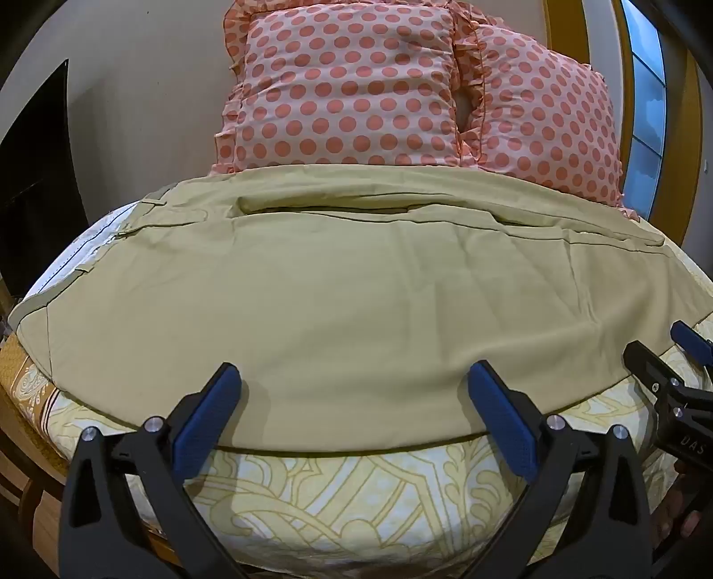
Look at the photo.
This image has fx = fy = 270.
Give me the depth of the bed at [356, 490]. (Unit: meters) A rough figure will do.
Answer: 0.08
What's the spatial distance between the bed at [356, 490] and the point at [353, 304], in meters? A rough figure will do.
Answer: 0.10
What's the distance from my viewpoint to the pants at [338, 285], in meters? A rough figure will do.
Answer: 0.17
